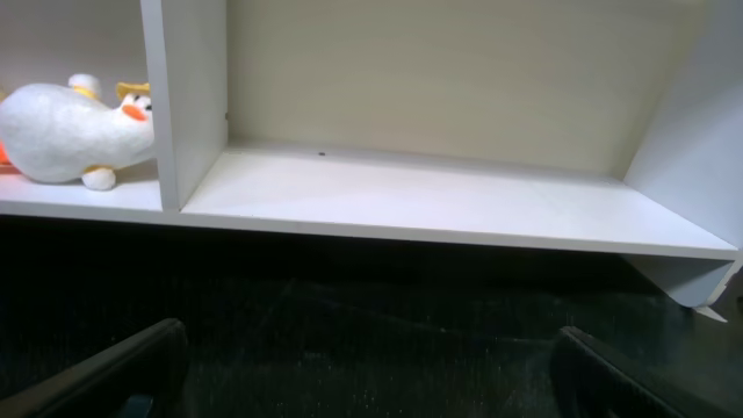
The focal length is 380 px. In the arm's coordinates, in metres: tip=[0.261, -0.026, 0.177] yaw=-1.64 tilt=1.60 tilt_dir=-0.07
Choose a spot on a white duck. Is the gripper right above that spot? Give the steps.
White duck: pixel (64, 134)
Where the gripper would land: below the image
Offset right in the image ≈ -0.232 m
Offset up in the image ≈ 0.202 m
Image right, in the arm's axes = (cos(yaw), sin(yaw)) = (cos(-1.64), sin(-1.64)) = (-0.069, -0.998)
Image up, in the arm's axes = (-sin(yaw), cos(yaw)) = (0.998, -0.069)
Move = offset right × image right + offset up × image up = -0.232 × (-0.069, -0.998) + 0.202 × (0.998, -0.069) = (0.218, 0.218) m
Goal = tip + move = (0.261, -0.026) + (0.218, 0.218) = (0.479, 0.192) m
Length of the move = √(0.218² + 0.218²) = 0.308 m
Lined up (within 0.02 m)? 0.308 ≥ 0.02, so no
